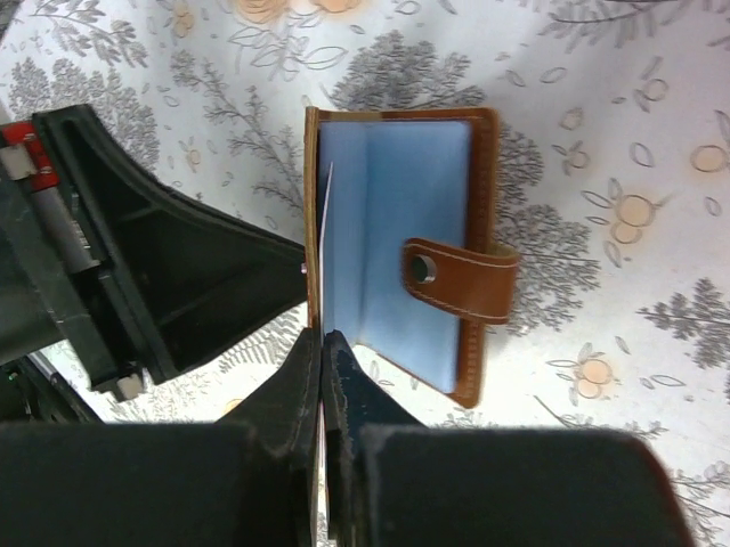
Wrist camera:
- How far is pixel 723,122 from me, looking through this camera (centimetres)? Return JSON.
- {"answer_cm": 15.3}
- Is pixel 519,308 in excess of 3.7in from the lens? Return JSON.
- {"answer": true}
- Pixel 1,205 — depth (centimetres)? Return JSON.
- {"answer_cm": 13.4}
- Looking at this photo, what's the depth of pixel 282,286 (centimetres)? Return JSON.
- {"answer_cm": 20.5}
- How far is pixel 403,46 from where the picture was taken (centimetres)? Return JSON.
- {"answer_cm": 19.1}
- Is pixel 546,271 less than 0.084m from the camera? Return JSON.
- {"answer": false}
